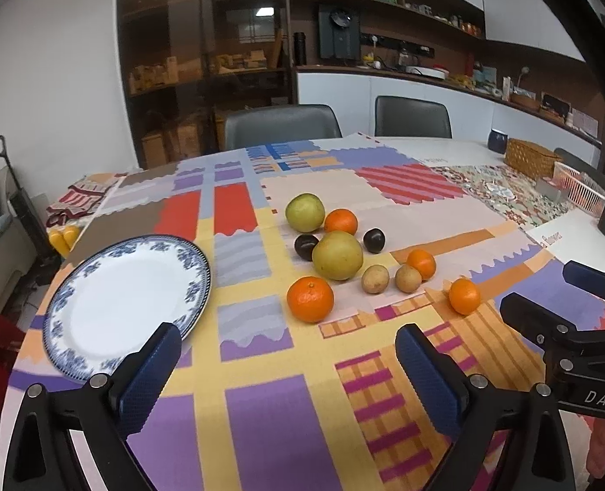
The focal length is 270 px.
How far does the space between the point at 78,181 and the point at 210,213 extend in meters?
1.49

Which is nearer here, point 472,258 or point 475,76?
point 472,258

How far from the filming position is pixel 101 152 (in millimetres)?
1256

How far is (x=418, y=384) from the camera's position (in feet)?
0.27

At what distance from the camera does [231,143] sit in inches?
28.73

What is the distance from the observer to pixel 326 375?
0.610 feet

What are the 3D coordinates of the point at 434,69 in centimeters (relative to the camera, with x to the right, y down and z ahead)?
(80.6, -105.1, 119.3)

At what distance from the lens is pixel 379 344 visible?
20.7cm

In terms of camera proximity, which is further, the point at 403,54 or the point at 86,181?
the point at 403,54

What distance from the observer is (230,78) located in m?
1.14

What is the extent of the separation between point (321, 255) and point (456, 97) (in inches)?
69.55

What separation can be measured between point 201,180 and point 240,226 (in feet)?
0.74

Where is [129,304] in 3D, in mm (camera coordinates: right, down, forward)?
(-183, 63, 234)

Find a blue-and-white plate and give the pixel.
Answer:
[127, 303]

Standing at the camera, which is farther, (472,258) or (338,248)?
(472,258)

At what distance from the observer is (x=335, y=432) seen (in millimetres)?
148

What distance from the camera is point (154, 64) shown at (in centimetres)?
99.8

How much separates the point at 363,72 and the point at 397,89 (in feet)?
0.74
